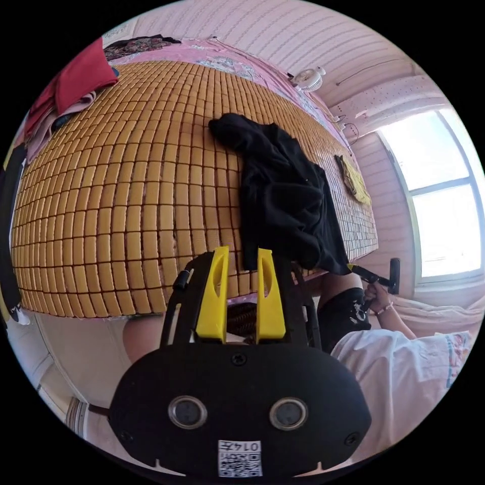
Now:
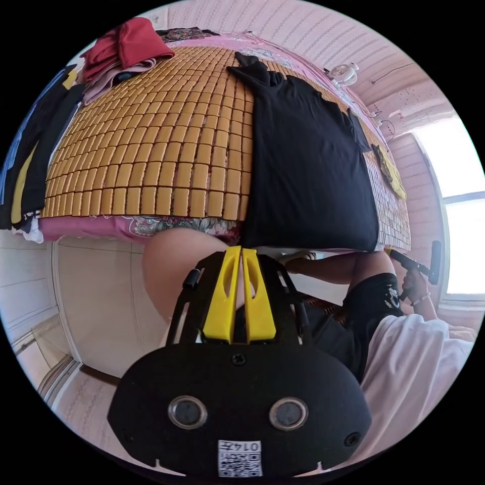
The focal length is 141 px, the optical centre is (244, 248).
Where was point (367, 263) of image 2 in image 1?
[334, 280]
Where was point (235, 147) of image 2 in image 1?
[182, 224]
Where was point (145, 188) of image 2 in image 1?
[105, 293]
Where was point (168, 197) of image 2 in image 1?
[129, 299]
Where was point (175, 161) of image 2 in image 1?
[123, 259]
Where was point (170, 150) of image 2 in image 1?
[114, 245]
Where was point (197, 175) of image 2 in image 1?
[149, 273]
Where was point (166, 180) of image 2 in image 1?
[121, 283]
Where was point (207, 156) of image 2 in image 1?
[154, 247]
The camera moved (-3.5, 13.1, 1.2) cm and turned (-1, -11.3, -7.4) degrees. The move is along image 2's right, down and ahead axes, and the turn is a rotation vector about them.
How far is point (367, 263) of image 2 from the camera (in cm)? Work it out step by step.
Match in image 1: (334, 280)
Lens distortion: too large to triangulate
Depth ≈ 43.8 cm
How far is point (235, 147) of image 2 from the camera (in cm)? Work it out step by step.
Match in image 1: (182, 224)
Lens distortion: too large to triangulate
Depth ≈ 22.0 cm
